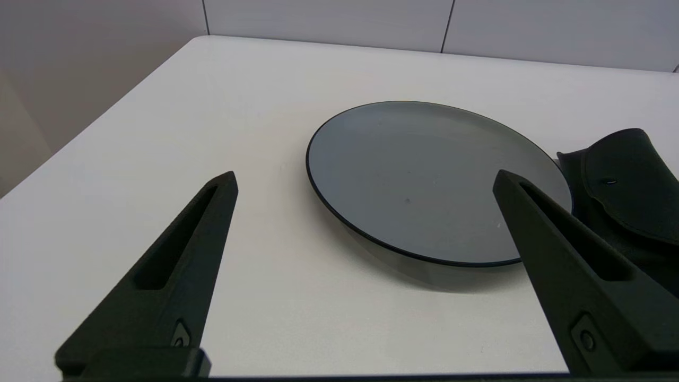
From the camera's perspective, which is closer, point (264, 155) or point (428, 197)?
point (428, 197)

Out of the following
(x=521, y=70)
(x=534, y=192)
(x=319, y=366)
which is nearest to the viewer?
(x=534, y=192)

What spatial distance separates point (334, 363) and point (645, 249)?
9.12 inches

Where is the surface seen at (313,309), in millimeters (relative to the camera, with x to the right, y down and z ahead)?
(-19, 70, 212)

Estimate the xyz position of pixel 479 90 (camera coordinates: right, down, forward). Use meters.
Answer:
(0.190, -0.147, 0.480)

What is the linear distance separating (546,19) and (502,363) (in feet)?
1.869

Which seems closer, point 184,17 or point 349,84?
point 349,84

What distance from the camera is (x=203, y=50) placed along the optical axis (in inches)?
20.70

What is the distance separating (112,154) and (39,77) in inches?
20.18

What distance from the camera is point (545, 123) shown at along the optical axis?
41.9cm

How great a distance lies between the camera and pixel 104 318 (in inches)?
2.57

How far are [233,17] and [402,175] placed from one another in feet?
1.445

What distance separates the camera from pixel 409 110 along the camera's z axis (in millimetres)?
377

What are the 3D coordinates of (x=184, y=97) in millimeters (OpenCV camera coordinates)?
(-192, -118, 408)

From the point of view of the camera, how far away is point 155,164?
30.9cm

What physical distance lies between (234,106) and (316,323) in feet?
0.949

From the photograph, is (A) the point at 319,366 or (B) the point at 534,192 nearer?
(B) the point at 534,192

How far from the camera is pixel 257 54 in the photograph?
0.528 meters

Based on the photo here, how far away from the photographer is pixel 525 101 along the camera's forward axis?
0.465 meters

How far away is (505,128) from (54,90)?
0.797 m

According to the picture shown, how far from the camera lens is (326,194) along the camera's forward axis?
0.881 ft

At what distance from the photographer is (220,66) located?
48.7 cm

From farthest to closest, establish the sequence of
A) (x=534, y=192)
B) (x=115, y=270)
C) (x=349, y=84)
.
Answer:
(x=349, y=84), (x=115, y=270), (x=534, y=192)
